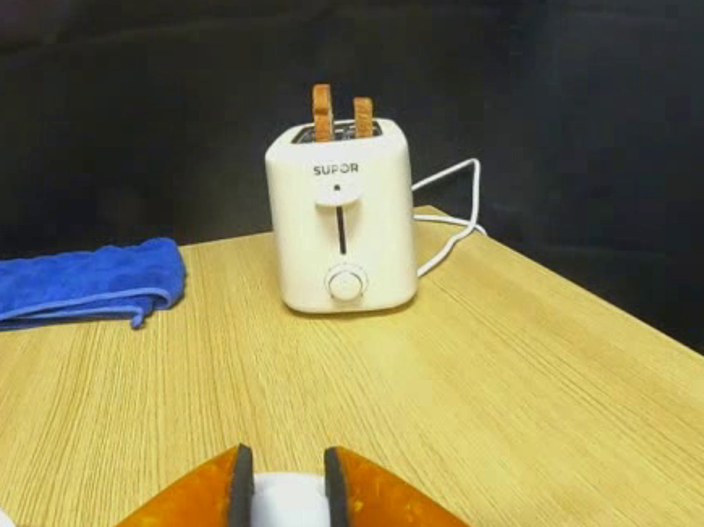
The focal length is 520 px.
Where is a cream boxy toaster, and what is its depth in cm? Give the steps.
Pixel: (345, 173)
Opposite edges: (273, 223), (411, 208)
Apparent span = sqrt((411 - 273)^2 + (223 - 208)^2) = 139 px
Physical span ≈ 12.3 cm
Distance from the camera = focal length * physical span / apparent span = 520 * 12.3 / 139 = 46.0 cm
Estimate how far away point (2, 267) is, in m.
0.625
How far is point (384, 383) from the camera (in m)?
0.352
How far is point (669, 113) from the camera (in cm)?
49.4
